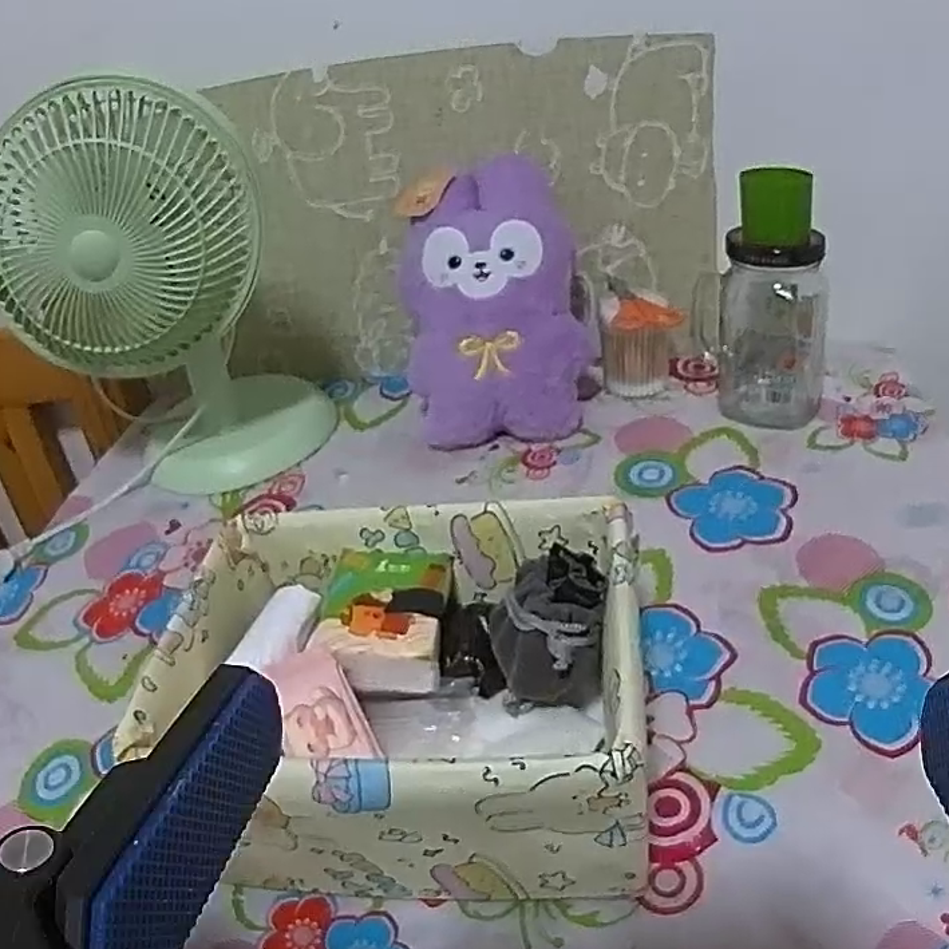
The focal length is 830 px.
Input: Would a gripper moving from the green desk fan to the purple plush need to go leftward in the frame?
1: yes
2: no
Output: 2
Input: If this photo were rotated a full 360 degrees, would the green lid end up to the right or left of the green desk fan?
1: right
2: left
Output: 1
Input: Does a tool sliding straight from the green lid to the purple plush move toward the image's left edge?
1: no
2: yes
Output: 2
